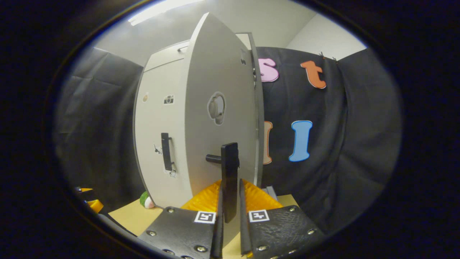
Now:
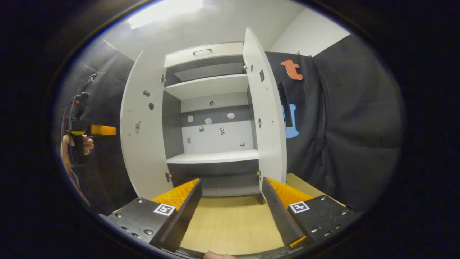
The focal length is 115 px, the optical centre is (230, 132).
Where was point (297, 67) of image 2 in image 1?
[319, 71]
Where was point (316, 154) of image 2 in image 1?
[322, 178]
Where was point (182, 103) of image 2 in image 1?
hidden
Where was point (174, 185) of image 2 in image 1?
hidden
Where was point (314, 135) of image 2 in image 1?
[325, 159]
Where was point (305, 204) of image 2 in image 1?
on the gripper
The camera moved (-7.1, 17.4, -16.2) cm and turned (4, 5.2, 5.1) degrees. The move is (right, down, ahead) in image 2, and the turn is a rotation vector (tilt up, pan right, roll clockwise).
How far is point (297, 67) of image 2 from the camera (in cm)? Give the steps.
Same point in image 1: (319, 71)
Lens distortion: too large to triangulate
Depth by eye ≈ 80.1 cm
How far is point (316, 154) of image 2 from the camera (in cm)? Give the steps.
Same point in image 1: (322, 178)
Lens distortion: too large to triangulate
Depth by eye ≈ 84.6 cm
